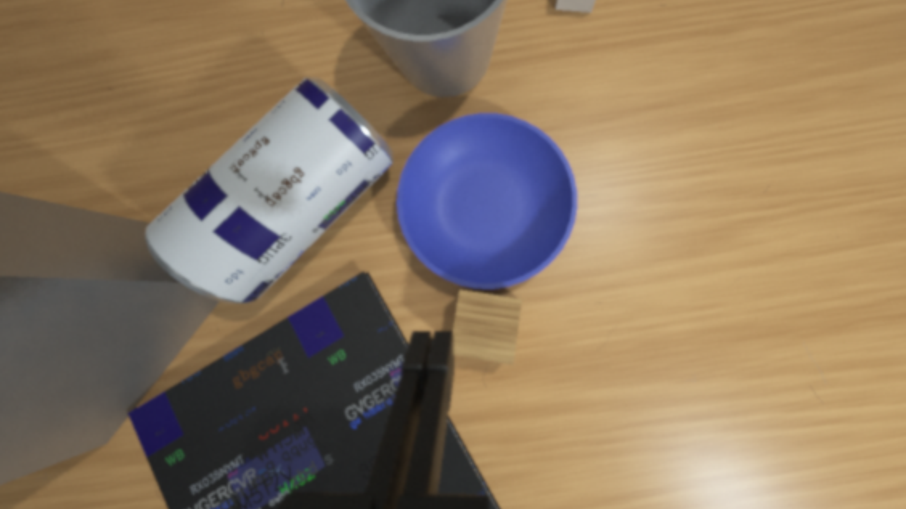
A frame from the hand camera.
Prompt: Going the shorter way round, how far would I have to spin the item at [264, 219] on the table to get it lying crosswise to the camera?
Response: approximately 47 deg

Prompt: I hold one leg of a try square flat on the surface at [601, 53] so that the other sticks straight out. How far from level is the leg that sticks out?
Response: approximately 90 deg

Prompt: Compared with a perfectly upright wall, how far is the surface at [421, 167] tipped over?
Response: approximately 40 deg

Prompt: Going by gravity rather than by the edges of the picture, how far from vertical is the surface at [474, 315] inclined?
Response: approximately 90 deg

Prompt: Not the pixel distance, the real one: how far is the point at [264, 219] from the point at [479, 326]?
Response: approximately 123 mm

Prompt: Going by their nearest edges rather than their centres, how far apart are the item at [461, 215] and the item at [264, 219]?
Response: approximately 7 mm

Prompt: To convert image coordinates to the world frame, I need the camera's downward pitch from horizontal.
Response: approximately 82 deg

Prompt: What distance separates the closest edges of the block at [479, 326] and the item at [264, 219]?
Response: approximately 82 mm

